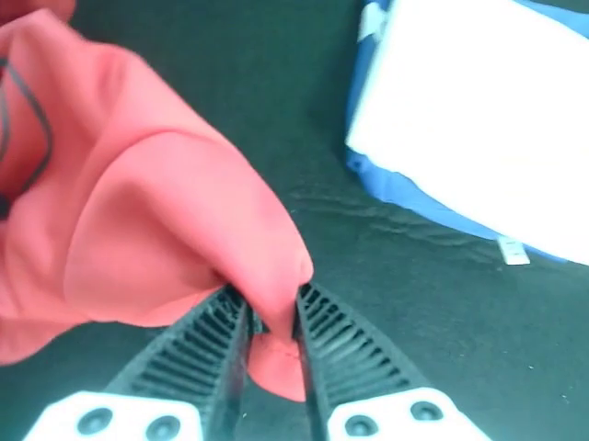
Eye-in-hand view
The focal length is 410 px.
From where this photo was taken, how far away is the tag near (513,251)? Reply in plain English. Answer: Roughly 273 millimetres from the viewpoint.
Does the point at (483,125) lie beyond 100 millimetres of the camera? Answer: Yes
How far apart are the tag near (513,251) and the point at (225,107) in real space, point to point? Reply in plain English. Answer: Approximately 205 millimetres.
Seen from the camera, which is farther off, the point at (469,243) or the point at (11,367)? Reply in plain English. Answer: The point at (469,243) is the farther one.
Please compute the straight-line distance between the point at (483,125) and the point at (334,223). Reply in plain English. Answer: Approximately 102 millimetres.
